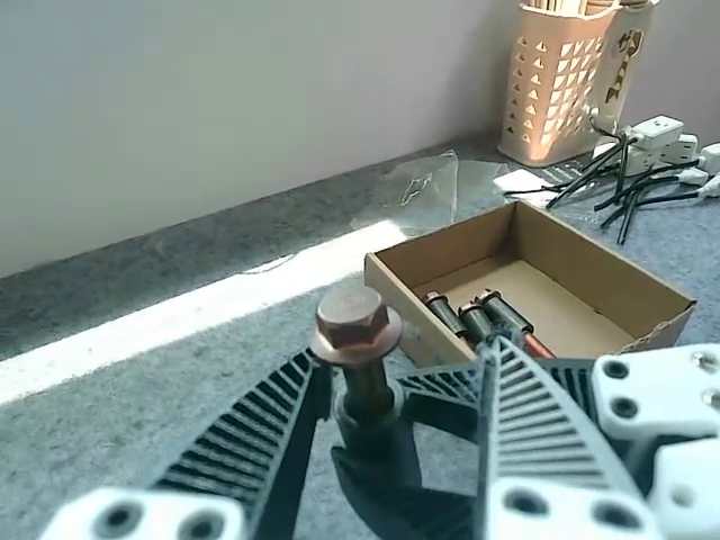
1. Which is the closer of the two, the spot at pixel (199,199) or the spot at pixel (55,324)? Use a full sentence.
Between the spot at pixel (199,199) and the spot at pixel (55,324), the one that comes first in depth is the spot at pixel (55,324).
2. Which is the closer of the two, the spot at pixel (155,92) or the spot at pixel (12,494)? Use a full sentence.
Between the spot at pixel (155,92) and the spot at pixel (12,494), the one that comes first in depth is the spot at pixel (12,494).
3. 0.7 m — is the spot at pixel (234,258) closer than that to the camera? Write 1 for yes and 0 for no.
1
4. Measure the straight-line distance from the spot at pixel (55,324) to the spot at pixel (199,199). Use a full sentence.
Measured point to point, the spot at pixel (55,324) and the spot at pixel (199,199) are 0.174 m apart.
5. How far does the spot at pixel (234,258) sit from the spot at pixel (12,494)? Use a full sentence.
The vector from the spot at pixel (12,494) to the spot at pixel (234,258) has a length of 0.233 m.
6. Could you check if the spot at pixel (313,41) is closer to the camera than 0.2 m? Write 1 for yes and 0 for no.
0
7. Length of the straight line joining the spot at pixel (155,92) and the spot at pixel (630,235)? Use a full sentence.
Measured point to point, the spot at pixel (155,92) and the spot at pixel (630,235) are 0.438 m apart.
